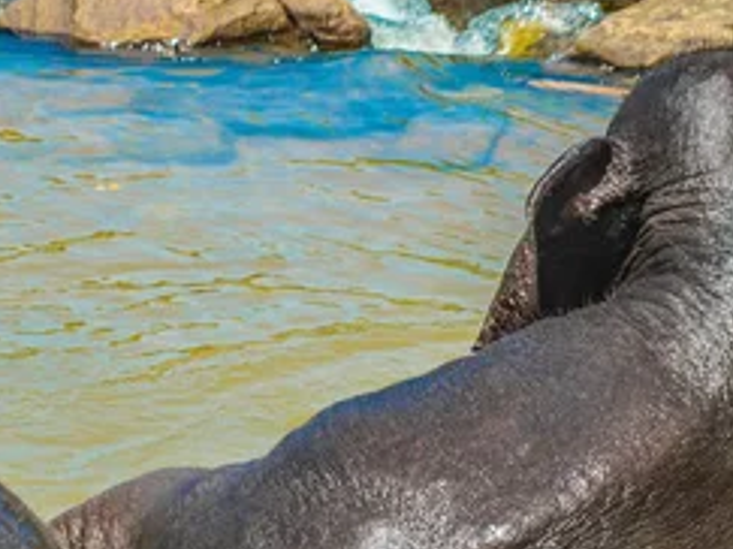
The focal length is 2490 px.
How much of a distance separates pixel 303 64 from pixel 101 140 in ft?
7.59

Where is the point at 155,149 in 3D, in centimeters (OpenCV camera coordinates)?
(-108, -64, 1267)

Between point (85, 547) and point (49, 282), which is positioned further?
point (49, 282)

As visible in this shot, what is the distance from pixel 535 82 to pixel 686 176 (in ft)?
23.8

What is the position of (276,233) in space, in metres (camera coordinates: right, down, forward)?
(-0.41, -0.18, 11.15)

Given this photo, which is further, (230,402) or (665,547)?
(230,402)

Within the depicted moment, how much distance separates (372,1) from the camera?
17.4 m

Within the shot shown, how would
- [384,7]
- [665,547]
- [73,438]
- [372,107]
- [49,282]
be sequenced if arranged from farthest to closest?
1. [384,7]
2. [372,107]
3. [49,282]
4. [73,438]
5. [665,547]

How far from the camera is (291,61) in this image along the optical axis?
1485cm

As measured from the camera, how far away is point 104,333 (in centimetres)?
966

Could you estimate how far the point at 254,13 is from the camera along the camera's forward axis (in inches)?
599

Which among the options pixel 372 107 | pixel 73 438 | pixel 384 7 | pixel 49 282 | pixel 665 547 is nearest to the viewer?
pixel 665 547

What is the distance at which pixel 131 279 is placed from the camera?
411 inches

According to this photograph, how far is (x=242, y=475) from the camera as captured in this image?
21.1 feet

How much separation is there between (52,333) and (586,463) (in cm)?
408

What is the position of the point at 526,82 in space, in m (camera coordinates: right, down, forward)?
(0.92, -1.10, 14.37)

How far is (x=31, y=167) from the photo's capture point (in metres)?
12.3

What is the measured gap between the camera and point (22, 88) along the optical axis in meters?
13.9

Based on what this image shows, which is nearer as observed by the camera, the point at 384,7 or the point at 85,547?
the point at 85,547

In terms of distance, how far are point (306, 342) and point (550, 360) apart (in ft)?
10.5

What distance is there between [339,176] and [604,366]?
6.02m

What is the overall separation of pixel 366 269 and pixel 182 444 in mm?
2472

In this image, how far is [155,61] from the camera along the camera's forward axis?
48.3 ft
